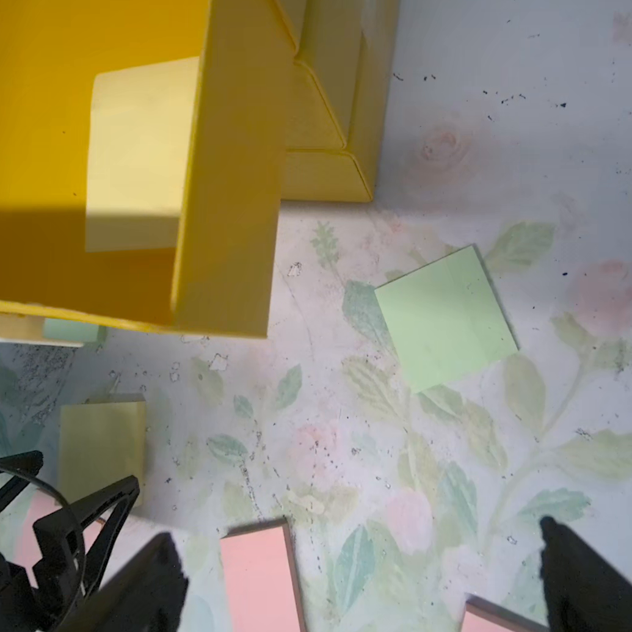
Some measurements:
If a robot misplaced the pale green sticky note near (439,305) onto the yellow sticky note near (143,99)'s location, which direction in the image fixes it, left or right?
Right.

Would the pale green sticky note near (439,305) lead if the yellow sticky note near (143,99) and the pale green sticky note near (439,305) got reeled in toward the camera together?
No.

Sorting the image centre and the pale green sticky note near (439,305) by x ascending, which comes first, the object or the centre?
The centre.

If the camera focused exactly on the pale green sticky note near (439,305), would the yellow sticky note near (143,99) be blurred because it lies in front of the focus or behind the focus?
In front of the focus.

